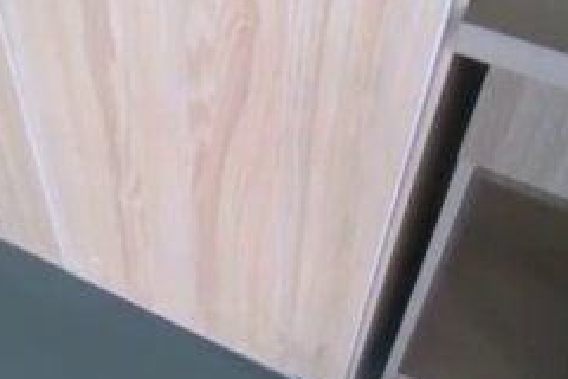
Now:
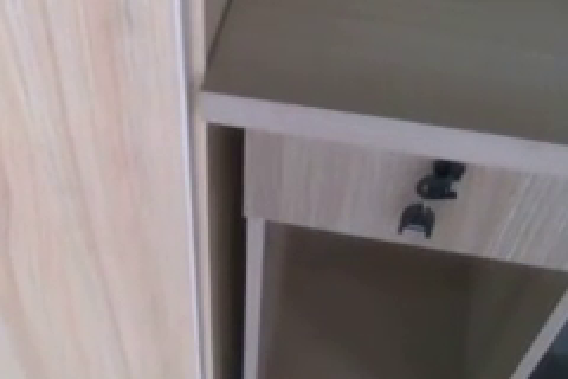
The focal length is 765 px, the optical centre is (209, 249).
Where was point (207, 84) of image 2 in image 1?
[467, 16]
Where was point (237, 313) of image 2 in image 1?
[408, 268]
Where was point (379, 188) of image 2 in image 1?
out of view
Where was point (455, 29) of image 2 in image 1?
out of view
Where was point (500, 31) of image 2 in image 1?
out of view
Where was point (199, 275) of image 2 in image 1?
[397, 209]
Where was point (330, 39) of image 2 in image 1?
out of view
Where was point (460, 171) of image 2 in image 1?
out of view
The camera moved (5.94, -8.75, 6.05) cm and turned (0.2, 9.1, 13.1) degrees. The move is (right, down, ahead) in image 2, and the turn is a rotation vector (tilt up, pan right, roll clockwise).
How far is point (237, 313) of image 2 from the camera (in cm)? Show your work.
Match in image 1: (408, 268)
Lens distortion: small
With the camera's turn undone = (408, 268) rotated by (-0.2, -9.1, -13.1) degrees = (283, 239)
Shift in y = 239 - 313 = -74 px
Pixels from centre = 239 - 249 = -10 px
Depth = (focal length * move down - pixels from centre * move ahead) / shift = (765 * (-8.75) - (-10) * 6.05) / (-74) = (-6693.75 - (-60.5)) / (-74) = -6633.25 / (-74) = 89.6 cm
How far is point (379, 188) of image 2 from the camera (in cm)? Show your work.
Match in image 1: out of view, so can't triangulate
Estimated depth ≈ 57.8 cm
